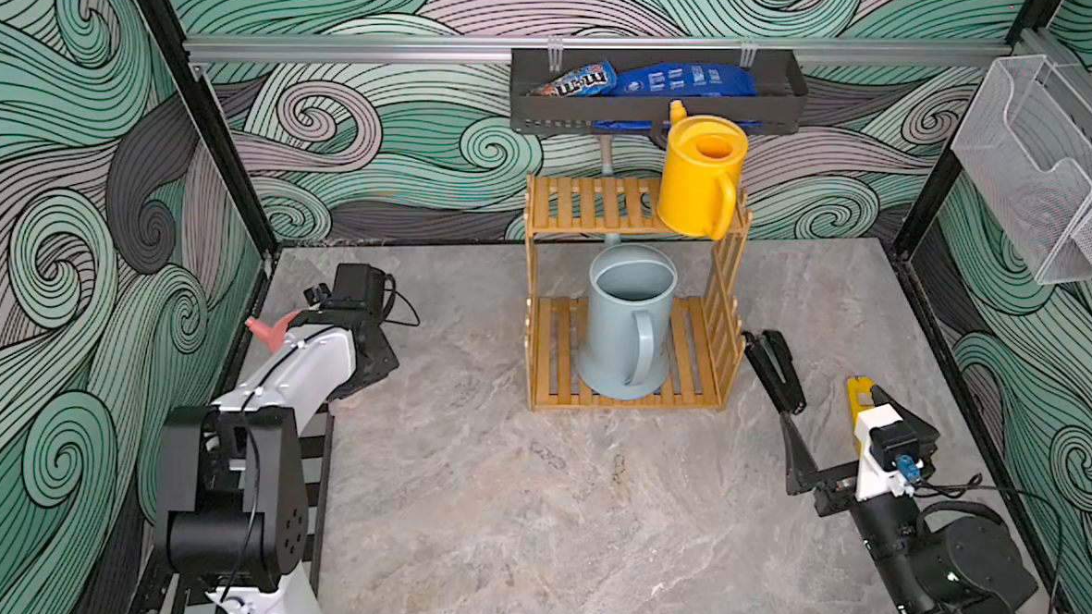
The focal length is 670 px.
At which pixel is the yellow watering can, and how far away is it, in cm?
(696, 197), 79.2 cm
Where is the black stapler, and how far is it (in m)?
(771, 358), 1.054 m
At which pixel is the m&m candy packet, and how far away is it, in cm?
(598, 80), 93.1 cm
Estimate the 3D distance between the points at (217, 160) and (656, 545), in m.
0.90
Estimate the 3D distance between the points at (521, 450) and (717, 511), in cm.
28.4
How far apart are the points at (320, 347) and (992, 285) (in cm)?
99.0
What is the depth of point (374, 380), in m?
0.88
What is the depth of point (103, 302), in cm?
83.3
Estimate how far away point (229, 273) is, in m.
1.15
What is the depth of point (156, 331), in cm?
94.2
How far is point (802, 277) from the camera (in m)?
1.19
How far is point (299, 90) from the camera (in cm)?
104.3
